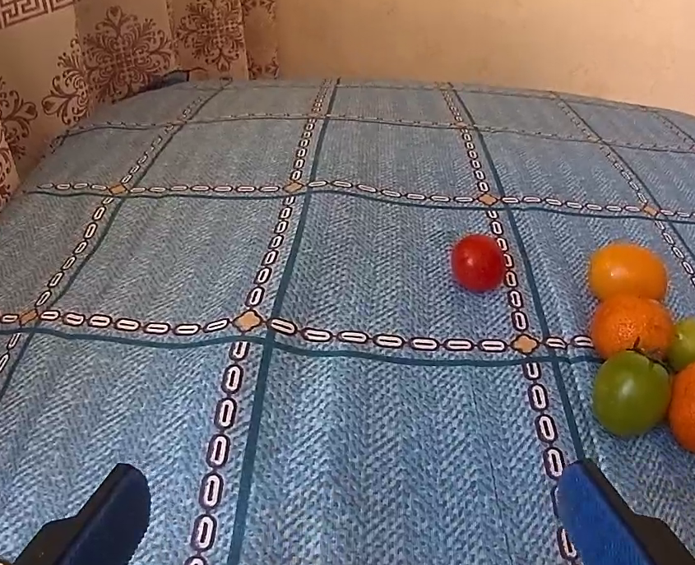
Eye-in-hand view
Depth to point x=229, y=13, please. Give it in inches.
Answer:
approximately 27.9 in
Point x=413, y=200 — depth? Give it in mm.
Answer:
approximately 319 mm
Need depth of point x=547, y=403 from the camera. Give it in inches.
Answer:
approximately 7.6 in
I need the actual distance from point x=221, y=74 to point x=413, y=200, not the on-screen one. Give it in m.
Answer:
approximately 0.585 m
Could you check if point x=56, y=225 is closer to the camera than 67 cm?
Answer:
yep
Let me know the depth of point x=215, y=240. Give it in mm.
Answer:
approximately 285 mm
